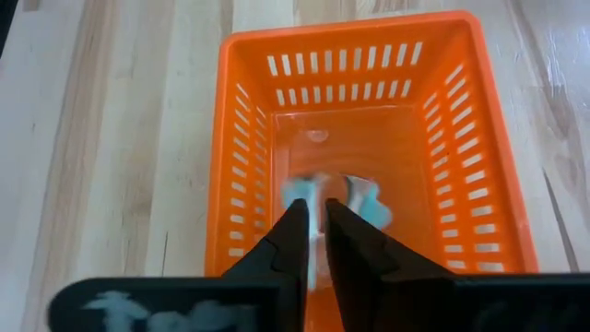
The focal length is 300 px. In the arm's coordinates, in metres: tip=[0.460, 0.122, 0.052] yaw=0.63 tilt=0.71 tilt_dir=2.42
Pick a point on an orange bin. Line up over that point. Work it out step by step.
Orange bin: at (359, 98)
Where the gripper would land: (333, 233)
Offset right in the image: about 0.019 m
Offset up in the image: about 0.075 m
Image right, in the arm's axes = (cos(yaw), sin(yaw)) = (cos(0.63), sin(0.63)) = (0.808, 0.589)
Image up, in the arm's axes = (-sin(yaw), cos(yaw)) = (-0.589, 0.808)
Move = offset right * image right + offset up * image up = 0.019 * (0.808, 0.589) + 0.075 * (-0.589, 0.808) = (-0.029, 0.072) m
Goal = tip + move = (0.460, 0.122) + (-0.029, 0.072) = (0.431, 0.194) m
Distance to move = sqrt((-0.029)^2 + 0.072^2) = 0.078 m
Already lined up (within 0.02 m)? 0.078 >= 0.02, so no
